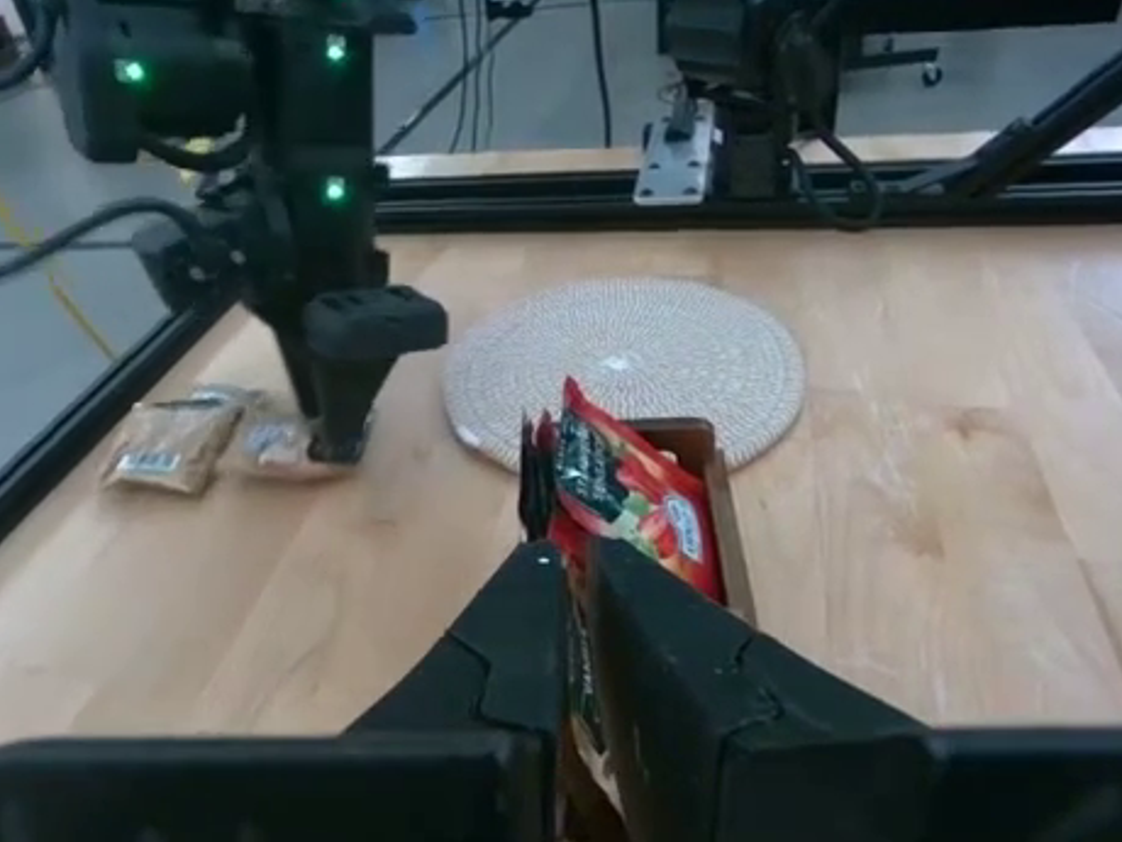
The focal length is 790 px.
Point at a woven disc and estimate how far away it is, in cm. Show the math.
Position in the image: (669, 347)
Edges: (444, 375), (801, 372)
Apparent size = √((801 − 444)² + (375 − 372)²) = 357 px
Actual size ≈ 19.6 cm
Distance from the camera = focal length × actual size ÷ apparent size = 790 × 19.6 ÷ 357 = 43.4 cm
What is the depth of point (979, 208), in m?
0.517
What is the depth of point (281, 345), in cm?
37.5
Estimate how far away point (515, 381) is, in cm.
44.4
